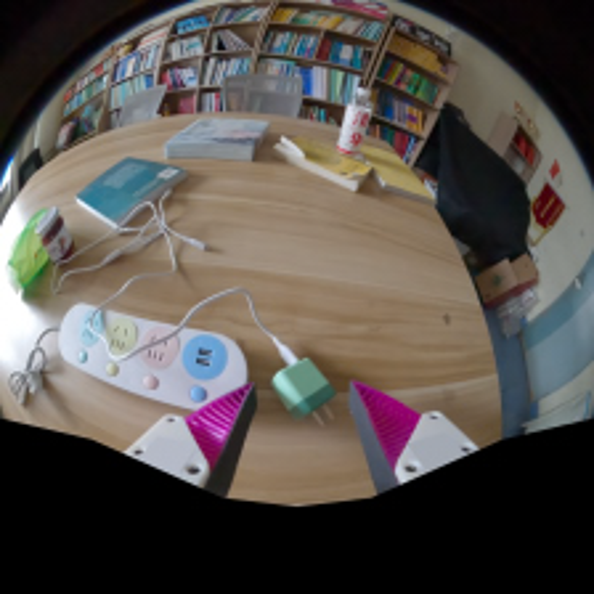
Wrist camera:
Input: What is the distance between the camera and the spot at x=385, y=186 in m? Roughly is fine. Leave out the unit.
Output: 0.46
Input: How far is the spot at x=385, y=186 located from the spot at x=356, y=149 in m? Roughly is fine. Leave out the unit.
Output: 0.13
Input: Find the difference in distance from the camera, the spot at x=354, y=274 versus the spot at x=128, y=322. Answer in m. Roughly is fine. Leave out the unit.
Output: 0.13
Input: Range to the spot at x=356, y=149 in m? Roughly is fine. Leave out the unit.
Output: 0.48
